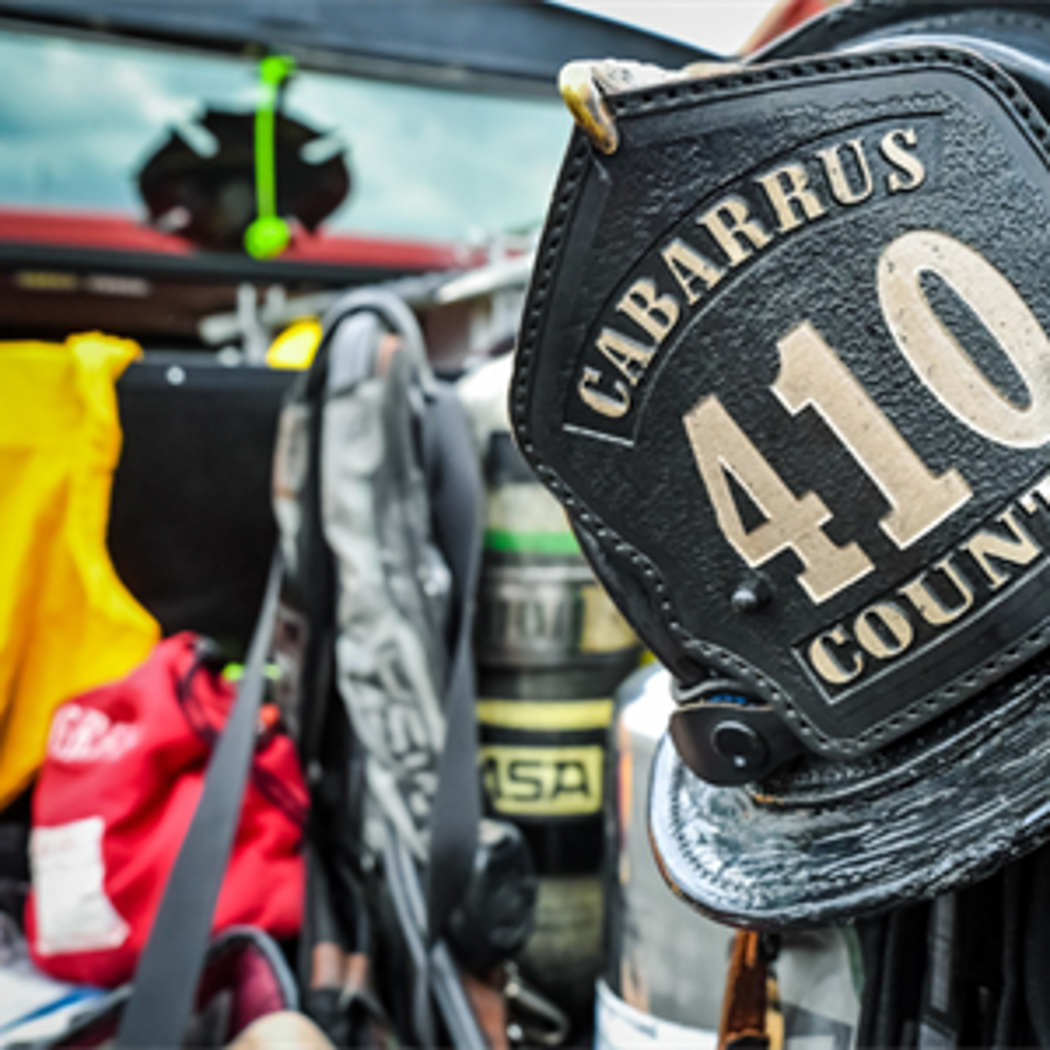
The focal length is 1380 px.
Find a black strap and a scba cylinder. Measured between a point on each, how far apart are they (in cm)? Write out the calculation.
Black strap: pixel (460, 663), depth ≈ 76.9 cm
Scba cylinder: pixel (547, 701), depth ≈ 82.8 cm
Difference in the image plane ≈ 5.3 cm
Depth difference = 82.8 - 76.9 = 5.9 cm
Total distance = √(difference in the image plane² + depth difference²) = √(5.3² + 5.9²) = 7.9 cm
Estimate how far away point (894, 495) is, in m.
0.404
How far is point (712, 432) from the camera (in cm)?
41.3
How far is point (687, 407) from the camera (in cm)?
41.3
